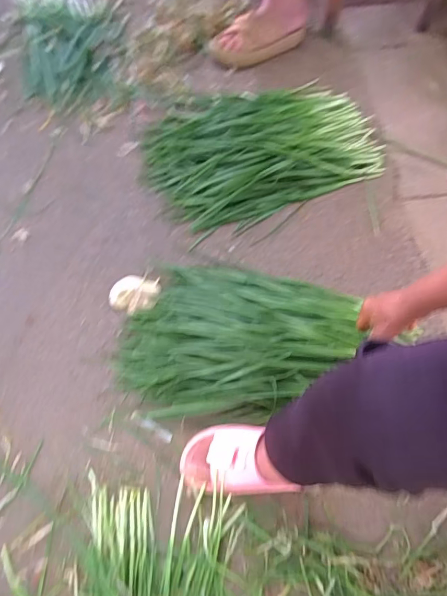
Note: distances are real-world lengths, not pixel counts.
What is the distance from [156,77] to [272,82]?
0.945 ft

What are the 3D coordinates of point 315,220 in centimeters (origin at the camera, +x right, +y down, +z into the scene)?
(18.3, -14.8, 86.7)

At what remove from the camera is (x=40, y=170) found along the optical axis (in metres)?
0.967

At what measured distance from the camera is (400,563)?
0.548 metres

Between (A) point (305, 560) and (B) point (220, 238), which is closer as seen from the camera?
(A) point (305, 560)

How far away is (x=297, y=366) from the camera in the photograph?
628 mm

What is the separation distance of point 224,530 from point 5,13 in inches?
56.26

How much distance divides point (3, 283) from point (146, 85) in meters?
0.614

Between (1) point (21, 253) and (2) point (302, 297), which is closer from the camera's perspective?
(2) point (302, 297)

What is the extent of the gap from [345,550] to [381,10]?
4.124 feet

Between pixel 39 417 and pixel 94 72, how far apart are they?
0.872m

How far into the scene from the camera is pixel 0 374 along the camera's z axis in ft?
2.310

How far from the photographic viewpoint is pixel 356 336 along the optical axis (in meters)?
0.643

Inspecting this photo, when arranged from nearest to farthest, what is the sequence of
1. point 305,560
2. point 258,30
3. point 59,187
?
point 305,560 → point 59,187 → point 258,30

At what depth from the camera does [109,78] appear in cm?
110.4

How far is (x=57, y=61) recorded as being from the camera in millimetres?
1128

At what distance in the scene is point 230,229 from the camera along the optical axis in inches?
33.58

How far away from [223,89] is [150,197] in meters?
0.380

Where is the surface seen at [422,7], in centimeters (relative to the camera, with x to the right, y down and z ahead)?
(49.1, -70.8, 115.7)

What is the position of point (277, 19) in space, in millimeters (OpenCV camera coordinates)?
(128, -669, 1125)

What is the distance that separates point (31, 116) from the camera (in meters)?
1.066

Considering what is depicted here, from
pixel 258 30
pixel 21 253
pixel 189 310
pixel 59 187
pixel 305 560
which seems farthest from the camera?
pixel 258 30
